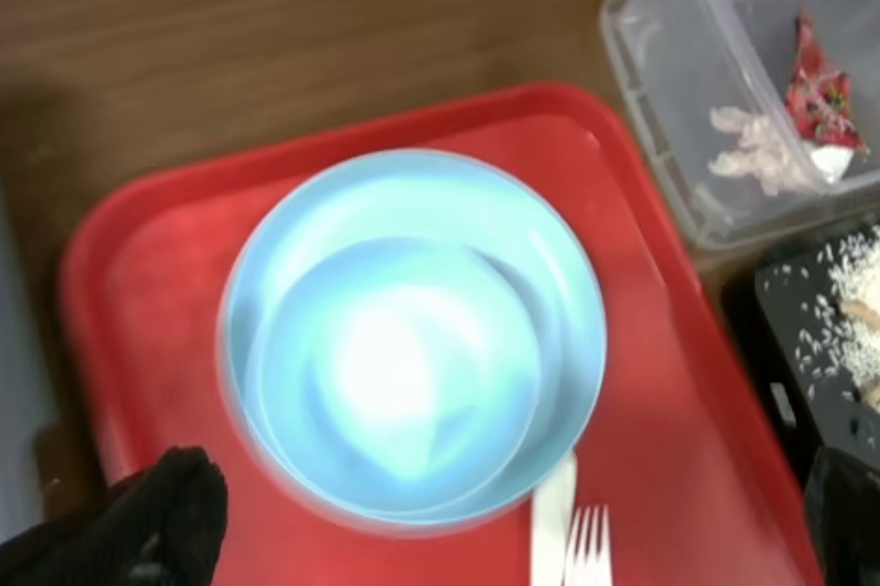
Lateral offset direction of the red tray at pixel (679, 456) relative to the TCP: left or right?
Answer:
right
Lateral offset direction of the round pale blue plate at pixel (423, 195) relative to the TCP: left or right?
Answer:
left
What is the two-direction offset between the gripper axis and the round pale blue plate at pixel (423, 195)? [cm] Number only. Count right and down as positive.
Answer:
[-5.0, 3.7]
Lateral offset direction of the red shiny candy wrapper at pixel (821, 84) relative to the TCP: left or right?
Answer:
right
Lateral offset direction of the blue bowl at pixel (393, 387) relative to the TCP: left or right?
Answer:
left
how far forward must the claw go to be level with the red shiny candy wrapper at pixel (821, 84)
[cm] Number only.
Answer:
34.0
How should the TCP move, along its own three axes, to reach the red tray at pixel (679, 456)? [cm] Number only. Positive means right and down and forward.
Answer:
[8.8, 16.5, 17.9]
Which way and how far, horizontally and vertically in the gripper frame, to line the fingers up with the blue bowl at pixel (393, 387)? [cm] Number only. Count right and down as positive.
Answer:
[-6.0, 11.2]
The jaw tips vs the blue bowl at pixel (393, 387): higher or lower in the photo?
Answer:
lower
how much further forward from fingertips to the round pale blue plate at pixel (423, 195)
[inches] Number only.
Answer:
9.3
